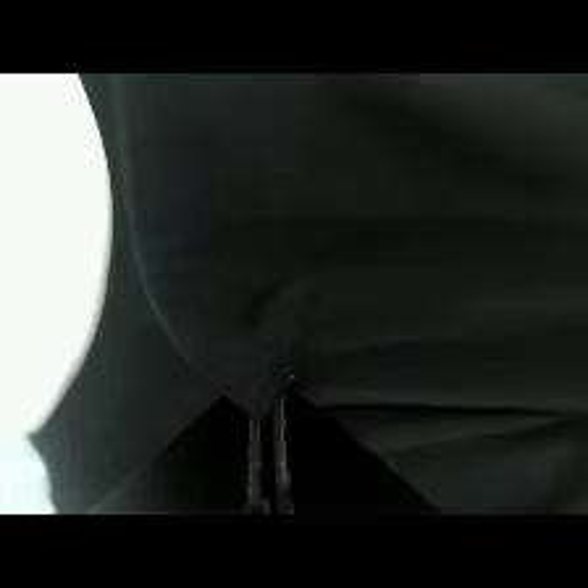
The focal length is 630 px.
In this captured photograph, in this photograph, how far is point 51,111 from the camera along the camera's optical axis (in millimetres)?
176

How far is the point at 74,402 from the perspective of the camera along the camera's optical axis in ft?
0.714

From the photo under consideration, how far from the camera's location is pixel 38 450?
0.732ft

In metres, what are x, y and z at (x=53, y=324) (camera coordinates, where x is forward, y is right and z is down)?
(0.205, -0.072, 0.006)

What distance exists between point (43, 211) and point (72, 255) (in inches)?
0.63

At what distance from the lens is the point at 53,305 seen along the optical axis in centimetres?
20.3

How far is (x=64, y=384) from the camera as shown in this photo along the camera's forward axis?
21.5 centimetres

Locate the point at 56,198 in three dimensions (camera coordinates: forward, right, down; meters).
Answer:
(0.187, -0.065, -0.031)

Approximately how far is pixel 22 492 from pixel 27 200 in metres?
0.109

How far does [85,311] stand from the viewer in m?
0.204

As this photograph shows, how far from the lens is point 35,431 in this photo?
22.0 cm

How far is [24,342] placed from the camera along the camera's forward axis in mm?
207

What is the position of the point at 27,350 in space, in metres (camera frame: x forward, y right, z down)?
(0.208, -0.081, 0.015)

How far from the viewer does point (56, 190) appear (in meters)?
0.186

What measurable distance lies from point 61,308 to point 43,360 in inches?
0.82
